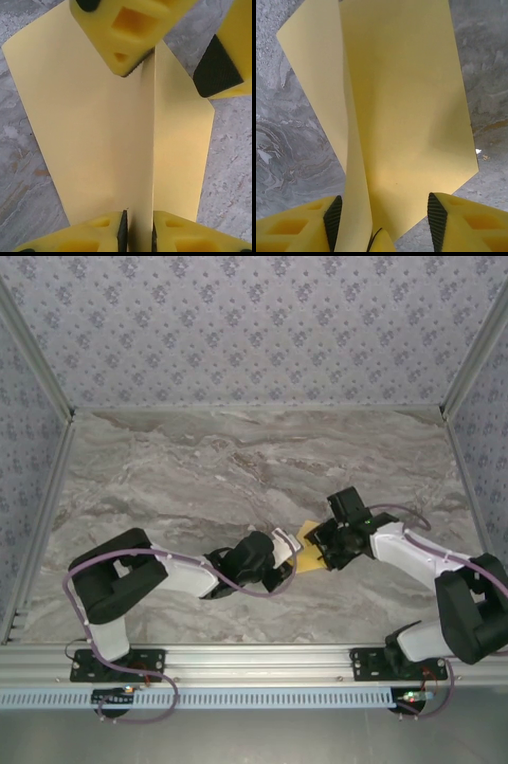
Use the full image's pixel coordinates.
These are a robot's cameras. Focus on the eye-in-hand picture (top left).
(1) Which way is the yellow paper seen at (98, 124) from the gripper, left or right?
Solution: Left.
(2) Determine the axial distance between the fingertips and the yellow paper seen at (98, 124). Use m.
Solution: 0.06 m.
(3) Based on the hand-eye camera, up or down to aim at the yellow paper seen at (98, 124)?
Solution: Up.
